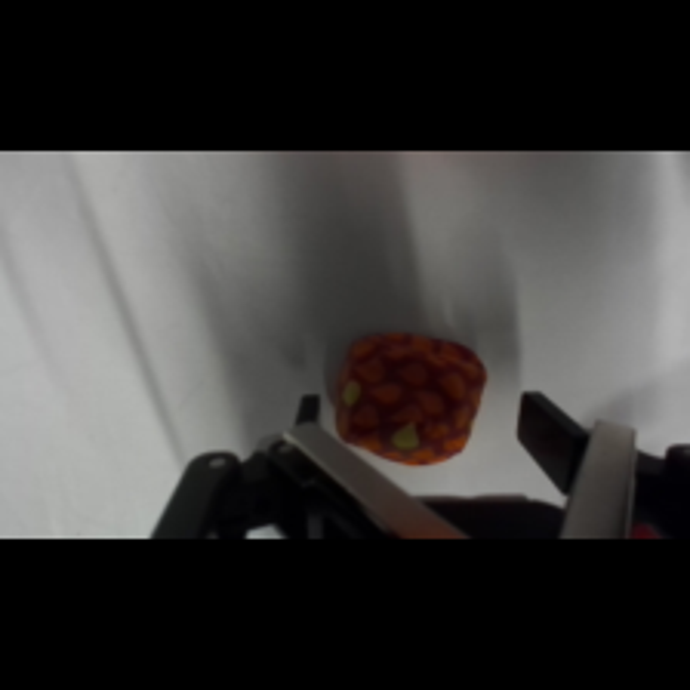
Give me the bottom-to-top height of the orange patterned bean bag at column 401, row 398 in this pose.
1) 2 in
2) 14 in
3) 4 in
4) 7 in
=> 1) 2 in
